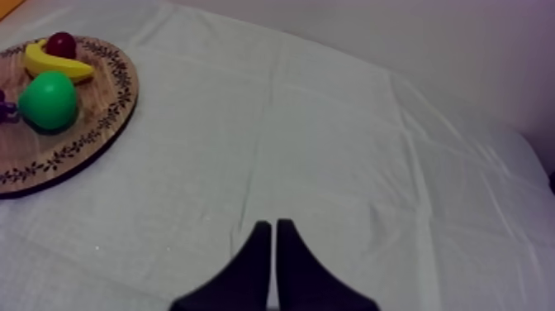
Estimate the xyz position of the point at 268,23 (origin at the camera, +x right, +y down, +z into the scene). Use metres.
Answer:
(-0.036, -0.266, 0.602)

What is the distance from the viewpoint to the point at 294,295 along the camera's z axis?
0.063 meters

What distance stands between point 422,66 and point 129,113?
1.828 ft

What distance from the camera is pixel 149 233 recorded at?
263 millimetres

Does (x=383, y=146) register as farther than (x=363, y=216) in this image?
Yes

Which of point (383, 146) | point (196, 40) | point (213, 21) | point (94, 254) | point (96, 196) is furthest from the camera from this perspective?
point (213, 21)

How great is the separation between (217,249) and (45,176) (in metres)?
0.190

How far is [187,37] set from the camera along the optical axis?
504 millimetres

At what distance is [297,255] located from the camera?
0.271 ft

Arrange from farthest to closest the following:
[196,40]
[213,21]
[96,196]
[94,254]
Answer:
[213,21] → [196,40] → [96,196] → [94,254]

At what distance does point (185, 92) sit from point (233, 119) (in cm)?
8.0

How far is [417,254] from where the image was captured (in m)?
0.319

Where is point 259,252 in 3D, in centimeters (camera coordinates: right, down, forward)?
(-0.7, 2.6, 8.4)

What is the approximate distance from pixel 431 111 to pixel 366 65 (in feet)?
0.514

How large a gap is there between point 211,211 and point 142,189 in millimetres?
73

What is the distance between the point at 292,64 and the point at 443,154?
0.956 feet

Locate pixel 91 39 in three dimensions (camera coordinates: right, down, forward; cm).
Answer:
(-31.2, -18.7, 41.8)

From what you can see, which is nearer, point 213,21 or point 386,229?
point 386,229

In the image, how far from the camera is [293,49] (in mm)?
566

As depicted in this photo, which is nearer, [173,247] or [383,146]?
[173,247]

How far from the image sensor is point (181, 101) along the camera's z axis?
0.391 metres

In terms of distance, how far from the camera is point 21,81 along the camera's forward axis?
0.331 m

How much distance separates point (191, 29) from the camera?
1.724 feet
